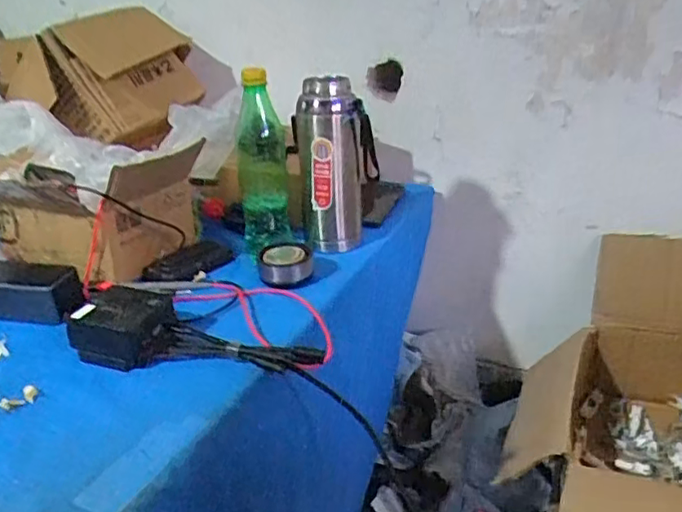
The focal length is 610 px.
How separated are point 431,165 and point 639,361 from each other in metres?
0.47

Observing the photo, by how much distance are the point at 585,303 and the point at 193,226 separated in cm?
68.2

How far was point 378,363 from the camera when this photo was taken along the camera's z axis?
0.99m

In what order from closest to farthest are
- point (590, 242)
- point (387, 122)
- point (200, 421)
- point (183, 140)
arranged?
point (200, 421) → point (183, 140) → point (590, 242) → point (387, 122)

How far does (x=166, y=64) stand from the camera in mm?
1041

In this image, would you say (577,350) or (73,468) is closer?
(73,468)

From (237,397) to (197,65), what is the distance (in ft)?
2.40

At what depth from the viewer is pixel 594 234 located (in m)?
0.97

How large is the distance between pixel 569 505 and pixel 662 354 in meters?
0.40

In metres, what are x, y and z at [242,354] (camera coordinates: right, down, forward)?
(-0.094, 0.094, 0.587)

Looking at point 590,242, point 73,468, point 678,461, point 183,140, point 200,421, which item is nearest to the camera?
point 73,468

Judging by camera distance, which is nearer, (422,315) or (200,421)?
(200,421)

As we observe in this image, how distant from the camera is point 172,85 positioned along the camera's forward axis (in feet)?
3.46

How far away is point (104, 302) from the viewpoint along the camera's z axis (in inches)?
24.01

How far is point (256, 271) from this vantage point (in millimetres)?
743

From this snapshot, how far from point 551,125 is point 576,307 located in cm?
33.9

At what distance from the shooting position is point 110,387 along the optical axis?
566 millimetres

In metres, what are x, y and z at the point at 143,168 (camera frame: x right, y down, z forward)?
(-0.220, -0.098, 0.684)

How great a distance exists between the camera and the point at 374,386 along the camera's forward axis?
3.316ft

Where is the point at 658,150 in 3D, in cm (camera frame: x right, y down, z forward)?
(45.1, -15.0, 87.0)

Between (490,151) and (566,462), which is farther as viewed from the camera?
(490,151)

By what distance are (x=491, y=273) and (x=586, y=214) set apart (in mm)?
191

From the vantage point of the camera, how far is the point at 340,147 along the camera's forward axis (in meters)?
0.77
